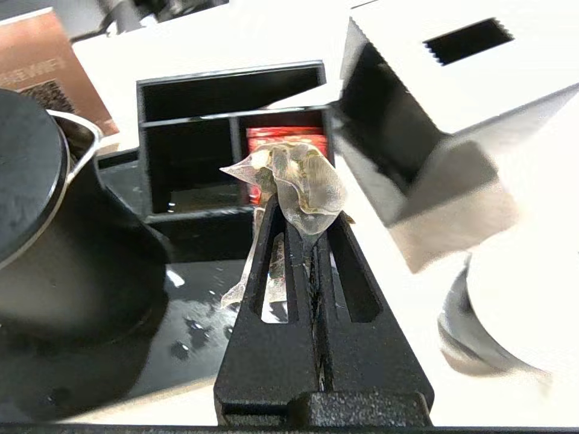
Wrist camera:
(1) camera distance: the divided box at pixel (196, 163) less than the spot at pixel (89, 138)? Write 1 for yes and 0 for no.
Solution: 0
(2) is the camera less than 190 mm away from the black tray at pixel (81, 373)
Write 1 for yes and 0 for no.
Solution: 0
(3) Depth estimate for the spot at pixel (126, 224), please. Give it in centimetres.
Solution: 28.5 cm.
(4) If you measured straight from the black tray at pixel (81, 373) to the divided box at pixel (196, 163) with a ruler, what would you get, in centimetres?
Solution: 21.0 cm.
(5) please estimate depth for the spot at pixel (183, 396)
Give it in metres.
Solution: 0.328 m.
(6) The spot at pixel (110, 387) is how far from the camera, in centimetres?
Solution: 31.9 cm.
